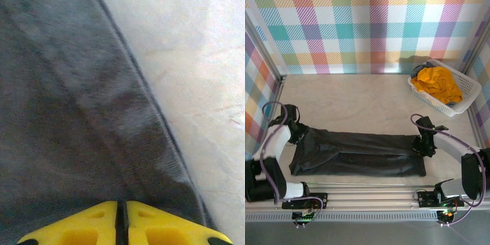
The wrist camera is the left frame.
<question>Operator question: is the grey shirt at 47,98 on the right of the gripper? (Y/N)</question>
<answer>N</answer>
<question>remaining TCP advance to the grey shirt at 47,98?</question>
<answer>around 11 mm</answer>
